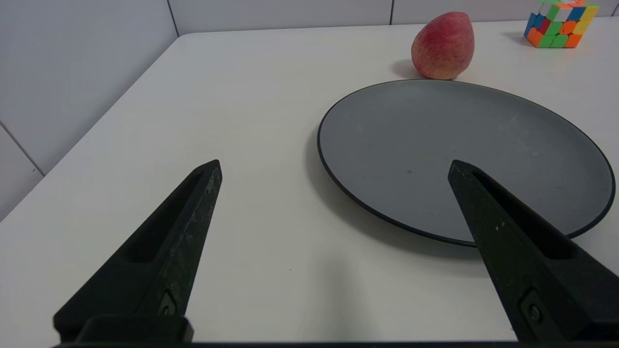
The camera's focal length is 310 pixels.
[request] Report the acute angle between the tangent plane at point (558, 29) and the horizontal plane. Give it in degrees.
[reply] 88°
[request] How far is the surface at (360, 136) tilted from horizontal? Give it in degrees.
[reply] 11°
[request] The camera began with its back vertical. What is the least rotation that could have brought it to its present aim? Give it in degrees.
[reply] 42°
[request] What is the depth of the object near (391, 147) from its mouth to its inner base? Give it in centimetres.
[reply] 1.7 cm
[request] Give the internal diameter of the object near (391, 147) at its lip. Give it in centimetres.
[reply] 20.5 cm
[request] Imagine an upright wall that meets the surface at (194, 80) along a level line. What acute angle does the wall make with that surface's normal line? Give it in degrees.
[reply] 0°
